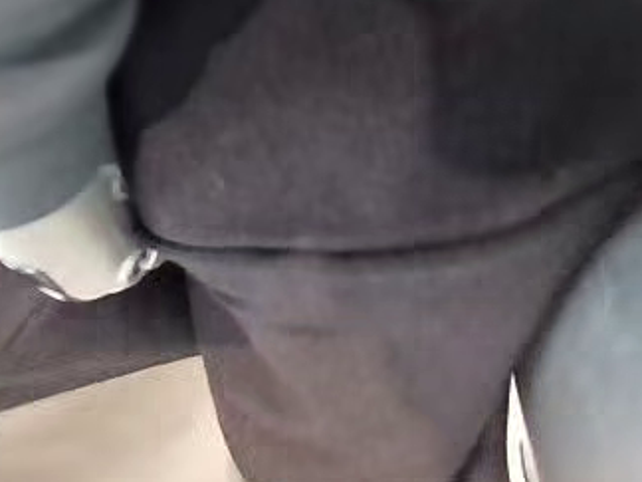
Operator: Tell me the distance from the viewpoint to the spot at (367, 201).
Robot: About 6.5 cm.
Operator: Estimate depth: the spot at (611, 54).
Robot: Maybe 6.4 cm.
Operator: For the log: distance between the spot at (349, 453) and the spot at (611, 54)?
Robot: approx 9.4 cm
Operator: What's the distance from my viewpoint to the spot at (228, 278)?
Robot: 7.5 cm or so.
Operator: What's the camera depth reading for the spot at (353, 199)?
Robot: Roughly 6.5 cm from the viewpoint.
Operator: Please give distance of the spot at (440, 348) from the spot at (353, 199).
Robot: Roughly 2.4 cm.
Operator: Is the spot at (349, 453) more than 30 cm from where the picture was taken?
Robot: No
